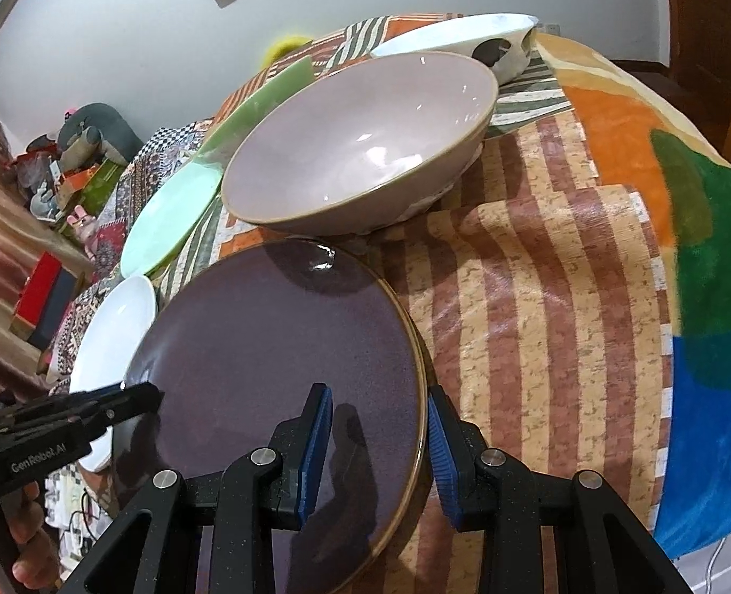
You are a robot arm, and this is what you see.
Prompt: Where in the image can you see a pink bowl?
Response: 362,138

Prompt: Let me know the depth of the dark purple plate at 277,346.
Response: Its depth is about 15.5 cm.

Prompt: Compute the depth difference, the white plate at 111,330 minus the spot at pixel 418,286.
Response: The white plate at 111,330 is farther by 12.3 cm.

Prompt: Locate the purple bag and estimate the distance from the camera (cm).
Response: The camera can't see the purple bag from here.

